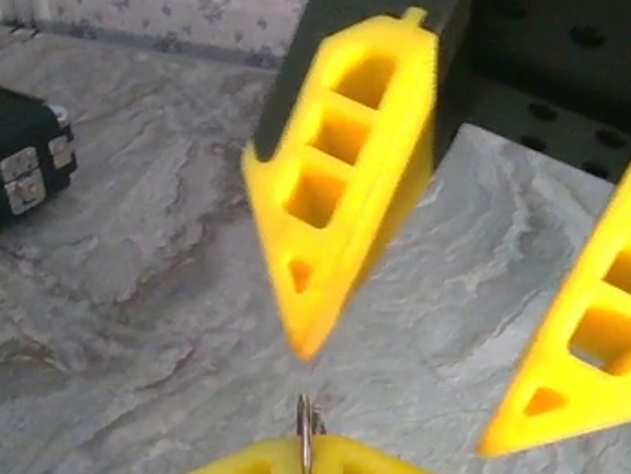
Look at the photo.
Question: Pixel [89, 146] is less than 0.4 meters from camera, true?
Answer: no

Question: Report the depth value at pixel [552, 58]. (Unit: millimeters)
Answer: about 150 millimeters

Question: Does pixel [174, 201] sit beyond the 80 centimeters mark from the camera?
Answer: no

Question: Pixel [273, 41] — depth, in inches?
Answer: about 30.6 inches

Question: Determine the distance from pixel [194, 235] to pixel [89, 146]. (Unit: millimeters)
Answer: about 152 millimeters

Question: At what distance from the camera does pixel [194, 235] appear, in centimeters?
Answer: about 48.4 centimeters

